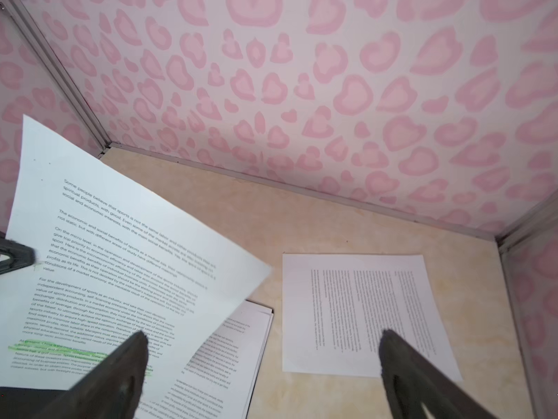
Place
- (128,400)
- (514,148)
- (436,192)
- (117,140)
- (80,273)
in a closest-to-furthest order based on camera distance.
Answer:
(128,400) → (80,273) → (514,148) → (436,192) → (117,140)

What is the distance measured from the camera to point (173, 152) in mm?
735

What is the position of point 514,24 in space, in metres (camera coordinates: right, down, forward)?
(0.309, -0.228, 0.335)

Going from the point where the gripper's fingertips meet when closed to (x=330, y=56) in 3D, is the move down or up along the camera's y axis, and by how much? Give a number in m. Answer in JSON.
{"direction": "up", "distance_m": 0.302}

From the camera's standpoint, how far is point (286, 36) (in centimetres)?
41.5

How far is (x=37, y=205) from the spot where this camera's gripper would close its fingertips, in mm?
220

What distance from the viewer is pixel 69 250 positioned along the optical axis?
202 mm

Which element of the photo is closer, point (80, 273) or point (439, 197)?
point (80, 273)

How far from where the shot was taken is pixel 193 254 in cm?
22.2

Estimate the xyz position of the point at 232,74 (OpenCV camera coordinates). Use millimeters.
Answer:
(-100, -270, 495)

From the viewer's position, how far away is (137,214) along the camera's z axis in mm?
199

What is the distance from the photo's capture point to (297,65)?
1.463 feet

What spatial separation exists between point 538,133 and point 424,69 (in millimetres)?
211

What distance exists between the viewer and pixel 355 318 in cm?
46.2

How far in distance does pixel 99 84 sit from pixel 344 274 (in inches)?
31.33

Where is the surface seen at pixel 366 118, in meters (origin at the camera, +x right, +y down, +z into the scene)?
(0.172, -0.169, 0.482)

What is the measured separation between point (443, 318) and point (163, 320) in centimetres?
49.2

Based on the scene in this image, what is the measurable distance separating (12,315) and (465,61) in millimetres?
647

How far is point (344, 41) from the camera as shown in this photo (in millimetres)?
399

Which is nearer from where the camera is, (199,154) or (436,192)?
(436,192)

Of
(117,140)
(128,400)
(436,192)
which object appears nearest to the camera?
(128,400)

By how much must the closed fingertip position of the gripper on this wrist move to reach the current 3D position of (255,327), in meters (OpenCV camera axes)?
(-0.037, 0.159, 0.349)

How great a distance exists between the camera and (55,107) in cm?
64.1

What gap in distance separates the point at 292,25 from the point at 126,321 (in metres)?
0.476

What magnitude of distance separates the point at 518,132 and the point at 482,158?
0.195ft

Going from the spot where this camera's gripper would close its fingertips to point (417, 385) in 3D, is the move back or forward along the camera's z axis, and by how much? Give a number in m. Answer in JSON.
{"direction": "back", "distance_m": 0.020}
